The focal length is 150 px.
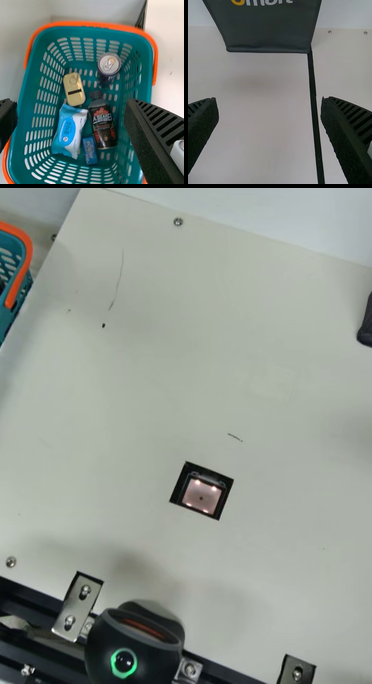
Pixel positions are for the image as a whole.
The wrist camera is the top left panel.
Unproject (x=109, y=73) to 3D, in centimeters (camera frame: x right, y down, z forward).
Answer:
(3.9, -4.4, 35.3)

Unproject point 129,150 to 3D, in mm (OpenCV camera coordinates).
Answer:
(80, 126, 331)

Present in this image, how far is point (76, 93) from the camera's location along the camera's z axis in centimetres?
45.1

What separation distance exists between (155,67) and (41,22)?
0.387 m

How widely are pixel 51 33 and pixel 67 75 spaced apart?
0.144m

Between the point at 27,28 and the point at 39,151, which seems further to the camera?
the point at 27,28

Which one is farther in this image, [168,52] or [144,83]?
[168,52]

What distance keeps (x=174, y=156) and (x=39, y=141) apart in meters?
0.381

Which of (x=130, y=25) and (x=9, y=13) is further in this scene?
(x=130, y=25)

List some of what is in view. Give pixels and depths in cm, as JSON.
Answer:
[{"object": "tin", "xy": [74, 89], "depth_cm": 45.4}, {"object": "bottle", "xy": [102, 122], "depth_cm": 41.4}, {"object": "can", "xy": [109, 64], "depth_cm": 35.4}]

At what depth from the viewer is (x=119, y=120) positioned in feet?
1.512

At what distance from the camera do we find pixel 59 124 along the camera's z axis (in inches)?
17.13

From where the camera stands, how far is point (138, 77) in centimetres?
35.0

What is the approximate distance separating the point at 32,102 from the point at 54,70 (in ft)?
0.418

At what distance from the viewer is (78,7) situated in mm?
481

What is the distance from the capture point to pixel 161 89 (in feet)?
1.165

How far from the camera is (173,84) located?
0.356 meters

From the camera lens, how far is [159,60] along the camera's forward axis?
14.40 inches
